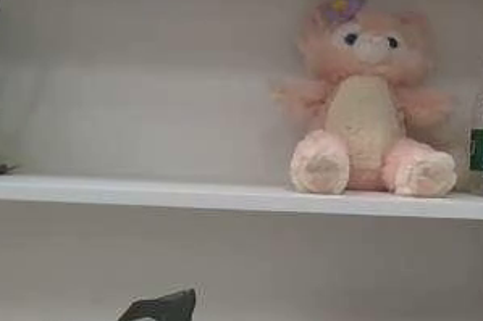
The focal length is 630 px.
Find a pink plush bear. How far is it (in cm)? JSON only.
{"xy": [367, 60], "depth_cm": 83.6}
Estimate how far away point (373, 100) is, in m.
0.831
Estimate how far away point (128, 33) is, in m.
0.942
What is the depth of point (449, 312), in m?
0.960
